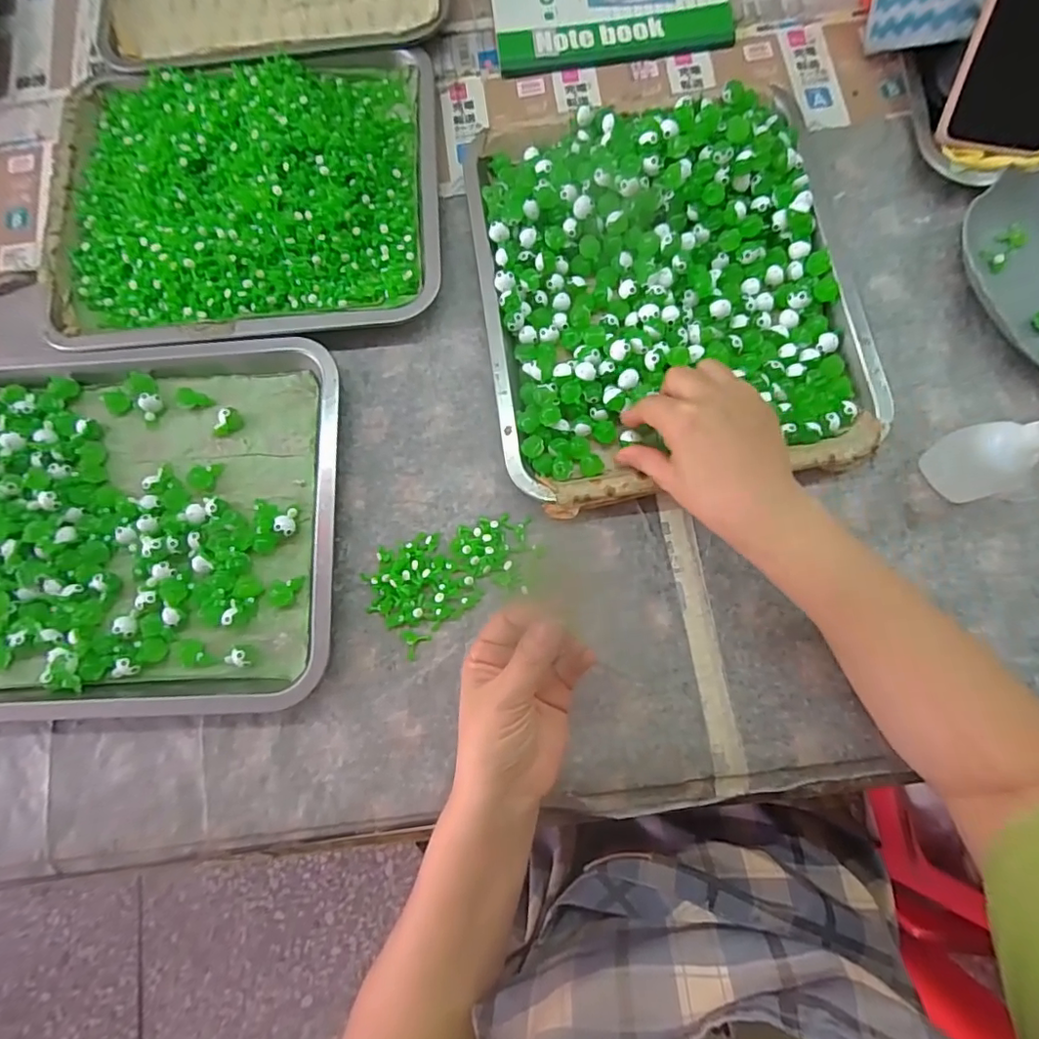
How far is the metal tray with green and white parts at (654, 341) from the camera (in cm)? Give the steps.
Endpoints: (584, 107), (654, 490)
Actual span ≈ 27.6 cm
Span in pixels = sqrt((654 - 584)^2 + (490 - 107)^2) = 389 px
Focal length ≈ 550 px
Depth = focal length * actual span / span in pixels = 550 * 27.6 / 389 = 39.0 cm
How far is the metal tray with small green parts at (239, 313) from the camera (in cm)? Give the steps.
Endpoints: (49, 199), (438, 199)
Actual span ≈ 30.5 cm
Span in pixels = 438 - 49 = 389 px
Depth = focal length * actual span / span in pixels = 550 * 30.5 / 389 = 43.1 cm
